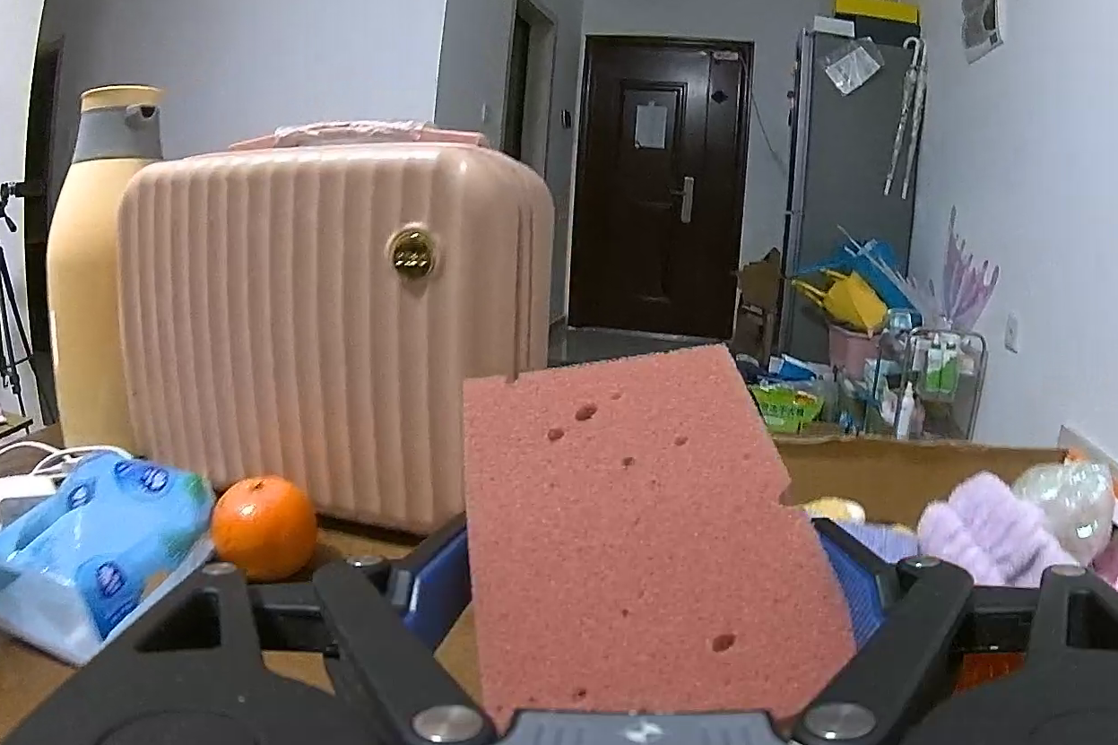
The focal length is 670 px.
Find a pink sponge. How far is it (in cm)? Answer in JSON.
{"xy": [632, 528], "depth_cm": 12.6}
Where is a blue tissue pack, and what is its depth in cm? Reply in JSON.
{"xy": [84, 555], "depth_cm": 22.0}
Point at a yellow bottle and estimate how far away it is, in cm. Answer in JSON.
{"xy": [90, 267], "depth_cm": 38.5}
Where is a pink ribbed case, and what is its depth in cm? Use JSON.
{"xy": [326, 339], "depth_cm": 35.5}
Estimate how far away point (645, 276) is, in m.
4.74
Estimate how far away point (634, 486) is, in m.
0.13
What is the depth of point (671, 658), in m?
0.11
